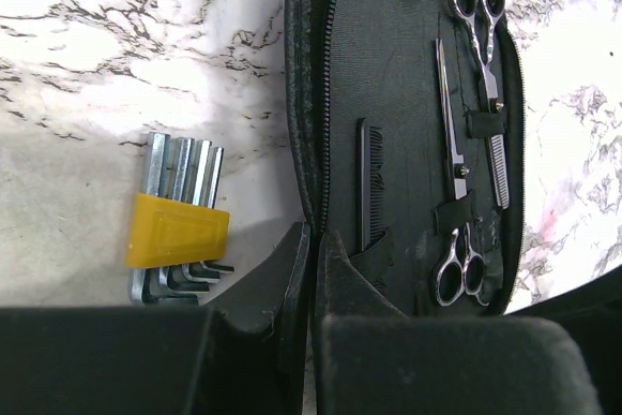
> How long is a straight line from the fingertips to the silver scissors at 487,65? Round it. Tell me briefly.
Close to 0.16m.
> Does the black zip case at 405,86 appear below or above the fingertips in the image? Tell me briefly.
In the image, the black zip case at 405,86 is above the fingertips.
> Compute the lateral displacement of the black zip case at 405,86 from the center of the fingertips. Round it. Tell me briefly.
Estimate: 0.04m right.
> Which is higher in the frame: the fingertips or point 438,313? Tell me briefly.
In the frame, the fingertips appear higher than point 438,313.
